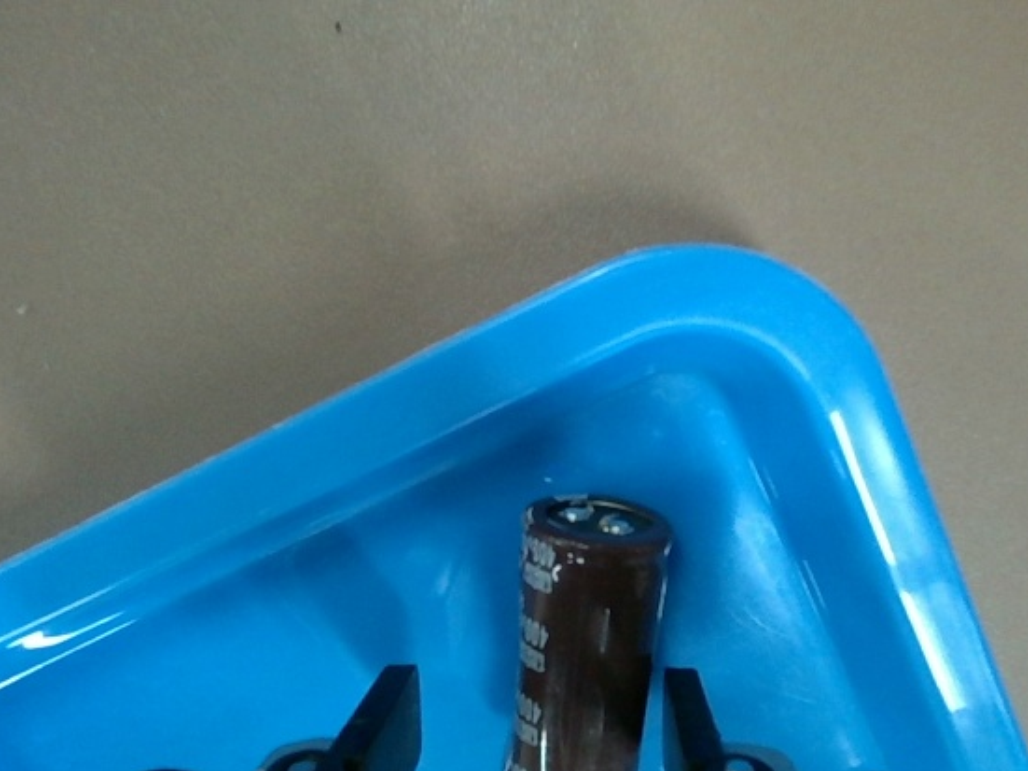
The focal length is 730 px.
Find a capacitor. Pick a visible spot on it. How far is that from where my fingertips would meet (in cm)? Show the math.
Where the fingertips would meet: at (538, 729), depth ≈ 16.4 cm
Capacitor: at (586, 680), depth ≈ 13.4 cm
Forward = object depth − fingertip depth = 13.4 − 16.4 = -3.0 cm
Right of the fingertips ≈ 1.1 cm
Down from the fingertips ≈ -2.1 cm
Total distance = √(forward² + right² + down²) = √((-3.0)² + 1.1² + (-2.1)²) = 3.8 cm
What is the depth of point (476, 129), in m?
0.14
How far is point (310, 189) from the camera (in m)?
0.14
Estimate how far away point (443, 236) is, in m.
0.15
